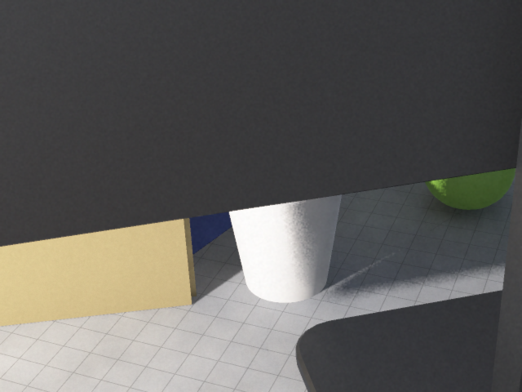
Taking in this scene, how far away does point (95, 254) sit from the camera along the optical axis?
530 mm

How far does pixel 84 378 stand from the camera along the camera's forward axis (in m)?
0.50

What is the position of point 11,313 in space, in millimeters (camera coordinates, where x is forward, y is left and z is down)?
(543, 148, 70)

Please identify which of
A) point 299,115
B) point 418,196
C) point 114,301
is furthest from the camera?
point 418,196

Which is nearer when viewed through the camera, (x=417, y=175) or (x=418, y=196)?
(x=417, y=175)

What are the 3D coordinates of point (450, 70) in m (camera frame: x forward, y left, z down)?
(0.361, -0.075, -0.050)

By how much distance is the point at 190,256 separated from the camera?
0.55 meters

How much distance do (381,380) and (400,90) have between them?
0.18m

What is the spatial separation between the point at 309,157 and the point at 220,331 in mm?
198

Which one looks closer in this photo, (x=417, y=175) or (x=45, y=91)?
(x=45, y=91)

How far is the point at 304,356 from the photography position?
497 mm

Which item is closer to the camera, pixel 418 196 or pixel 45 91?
pixel 45 91

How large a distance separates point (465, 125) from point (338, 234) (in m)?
0.25

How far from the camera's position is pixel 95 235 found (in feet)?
1.72

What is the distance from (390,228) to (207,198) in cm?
28.3

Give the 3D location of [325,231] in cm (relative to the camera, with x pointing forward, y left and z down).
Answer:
(53.4, -3.8, 2.1)

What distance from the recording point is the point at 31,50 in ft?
1.05

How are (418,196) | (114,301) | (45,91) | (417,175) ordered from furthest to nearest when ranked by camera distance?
(418,196) → (114,301) → (417,175) → (45,91)

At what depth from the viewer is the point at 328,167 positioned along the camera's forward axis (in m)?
0.37

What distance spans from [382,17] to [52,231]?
0.15 metres

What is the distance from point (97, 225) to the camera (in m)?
0.36

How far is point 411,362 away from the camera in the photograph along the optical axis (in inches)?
19.25

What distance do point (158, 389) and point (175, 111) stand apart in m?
0.20
